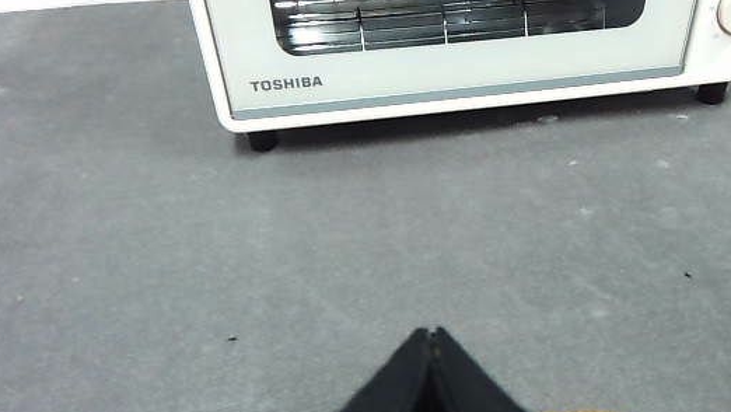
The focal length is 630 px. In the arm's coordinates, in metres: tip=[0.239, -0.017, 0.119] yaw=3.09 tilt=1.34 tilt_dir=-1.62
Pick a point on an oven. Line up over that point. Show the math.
Oven: at (460, 80)
Spot straight below the gripper: below the image
Offset right in the image ≈ 0.020 m
Offset up in the image ≈ 0.295 m
Image right, in the arm's axes = (cos(yaw), sin(yaw)) = (cos(3.09), sin(3.09)) = (-0.999, 0.052)
Image up, in the arm's axes = (-sin(yaw), cos(yaw)) = (-0.052, -0.999)
Move = offset right × image right + offset up × image up = 0.020 × (-0.999, 0.052) + 0.295 × (-0.052, -0.999) = (-0.035, -0.294) m
Goal = tip + move = (0.239, -0.017) + (-0.035, -0.294) = (0.204, -0.311) m
Distance to move = √((-0.035)² + (-0.294)²) = 0.296 m
Lined up to begin with (within 0.02 m)? 0.296 ≥ 0.02, so no
